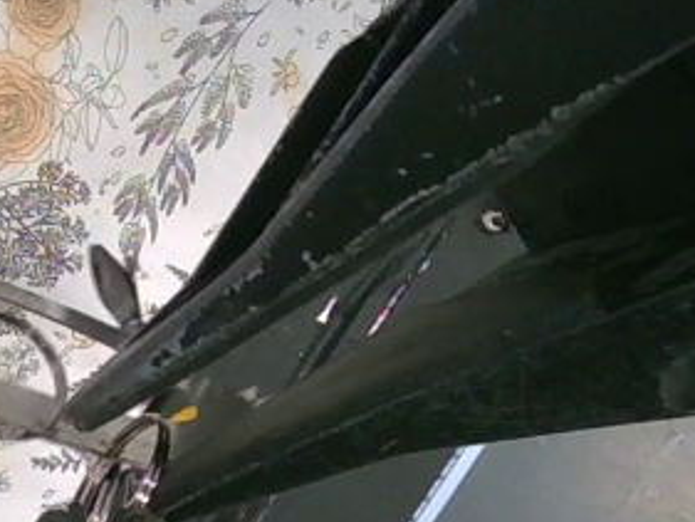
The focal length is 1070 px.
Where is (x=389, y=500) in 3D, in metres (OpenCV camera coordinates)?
(0.017, 0.102, 0.457)

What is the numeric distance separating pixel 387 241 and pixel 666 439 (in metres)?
0.397

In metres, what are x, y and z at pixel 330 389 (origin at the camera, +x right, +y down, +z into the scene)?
(-0.003, 0.018, 0.150)

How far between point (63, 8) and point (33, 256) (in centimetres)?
9.4

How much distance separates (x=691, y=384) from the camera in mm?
123

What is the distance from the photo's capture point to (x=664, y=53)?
0.110 metres

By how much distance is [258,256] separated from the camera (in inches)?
5.26

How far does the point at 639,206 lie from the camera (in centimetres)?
14.8

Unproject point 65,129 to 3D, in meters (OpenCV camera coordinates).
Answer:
(-0.109, -0.051, 0.406)

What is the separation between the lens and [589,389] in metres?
0.126

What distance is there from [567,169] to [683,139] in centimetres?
1.9

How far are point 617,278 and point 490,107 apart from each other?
0.026 m

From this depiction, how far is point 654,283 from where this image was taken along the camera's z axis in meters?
0.123

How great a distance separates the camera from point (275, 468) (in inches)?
5.59

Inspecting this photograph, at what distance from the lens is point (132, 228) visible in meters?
0.417

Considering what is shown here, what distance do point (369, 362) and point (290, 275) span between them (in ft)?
0.082

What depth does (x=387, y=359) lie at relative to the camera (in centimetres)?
14.6
